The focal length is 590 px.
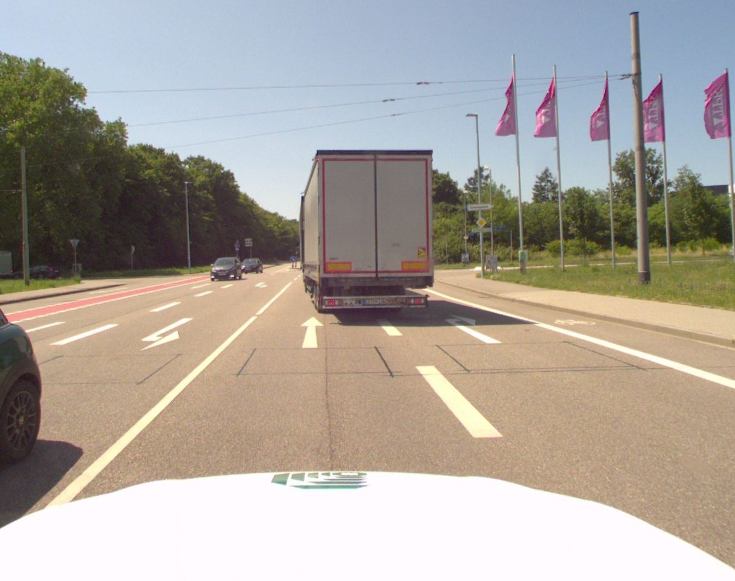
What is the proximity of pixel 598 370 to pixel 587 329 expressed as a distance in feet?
13.6

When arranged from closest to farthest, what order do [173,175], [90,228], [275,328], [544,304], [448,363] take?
[448,363]
[275,328]
[544,304]
[90,228]
[173,175]

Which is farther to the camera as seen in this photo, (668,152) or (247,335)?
(668,152)

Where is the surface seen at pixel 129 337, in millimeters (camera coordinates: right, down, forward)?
(-4580, 880, 10847)

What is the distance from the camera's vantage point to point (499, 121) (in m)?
33.1

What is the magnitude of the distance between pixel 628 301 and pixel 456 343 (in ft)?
26.7

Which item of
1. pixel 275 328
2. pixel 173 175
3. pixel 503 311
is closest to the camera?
pixel 275 328

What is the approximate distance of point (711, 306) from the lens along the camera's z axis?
1385 cm

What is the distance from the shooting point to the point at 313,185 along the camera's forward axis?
1377 cm

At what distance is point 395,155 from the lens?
40.7ft

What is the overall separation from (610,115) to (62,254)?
50.3 meters

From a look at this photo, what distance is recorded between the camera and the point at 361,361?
8.39m

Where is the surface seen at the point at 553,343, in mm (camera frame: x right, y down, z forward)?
(2912, 810, 9804)

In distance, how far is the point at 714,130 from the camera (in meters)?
38.4

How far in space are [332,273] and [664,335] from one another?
615cm

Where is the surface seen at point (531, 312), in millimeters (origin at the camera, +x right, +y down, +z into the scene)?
(3952, 504, 15130)

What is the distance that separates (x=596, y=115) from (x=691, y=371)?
33.4 meters

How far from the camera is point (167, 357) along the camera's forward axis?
8793 mm

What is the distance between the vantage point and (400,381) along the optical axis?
7.00 m

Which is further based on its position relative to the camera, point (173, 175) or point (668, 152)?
point (173, 175)

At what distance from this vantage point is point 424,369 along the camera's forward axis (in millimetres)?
7783

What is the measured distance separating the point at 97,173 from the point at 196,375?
6003 cm

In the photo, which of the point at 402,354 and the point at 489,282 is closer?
the point at 402,354
